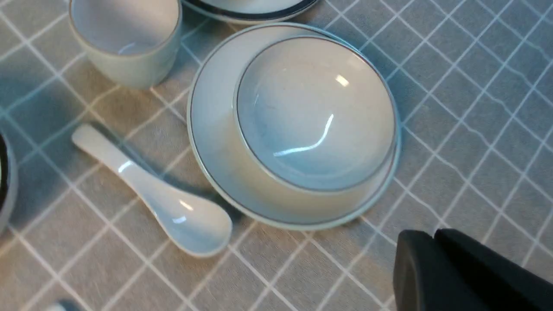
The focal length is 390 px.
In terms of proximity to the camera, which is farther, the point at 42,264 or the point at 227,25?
the point at 227,25

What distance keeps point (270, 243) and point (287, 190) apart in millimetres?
44

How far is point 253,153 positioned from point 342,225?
0.09 metres

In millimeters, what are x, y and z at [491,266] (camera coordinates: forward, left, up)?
(93, -51, -25)

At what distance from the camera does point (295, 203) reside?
309mm

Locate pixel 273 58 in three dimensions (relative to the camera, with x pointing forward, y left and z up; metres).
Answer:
(0.343, 0.004, 0.089)

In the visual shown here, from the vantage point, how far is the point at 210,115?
0.32 metres

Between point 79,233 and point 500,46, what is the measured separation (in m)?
0.44

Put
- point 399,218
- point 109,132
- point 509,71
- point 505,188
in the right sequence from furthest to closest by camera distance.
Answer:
point 509,71, point 505,188, point 399,218, point 109,132

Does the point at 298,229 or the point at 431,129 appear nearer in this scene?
the point at 298,229

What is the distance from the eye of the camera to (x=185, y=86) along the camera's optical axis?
13.08 inches

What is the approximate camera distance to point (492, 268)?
9.2 centimetres

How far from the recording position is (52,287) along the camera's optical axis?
0.27m

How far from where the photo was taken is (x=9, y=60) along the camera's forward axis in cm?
30.9

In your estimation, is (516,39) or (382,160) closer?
(382,160)

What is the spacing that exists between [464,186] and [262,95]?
20.0 cm

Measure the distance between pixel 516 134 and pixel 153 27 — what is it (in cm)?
35.0

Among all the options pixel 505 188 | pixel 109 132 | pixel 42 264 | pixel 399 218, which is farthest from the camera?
pixel 505 188

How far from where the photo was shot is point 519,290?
8.1cm

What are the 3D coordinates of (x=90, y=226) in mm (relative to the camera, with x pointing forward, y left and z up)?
(284, 135, -48)

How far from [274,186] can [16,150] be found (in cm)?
19.4

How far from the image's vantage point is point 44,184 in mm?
287

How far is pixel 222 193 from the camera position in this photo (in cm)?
29.0
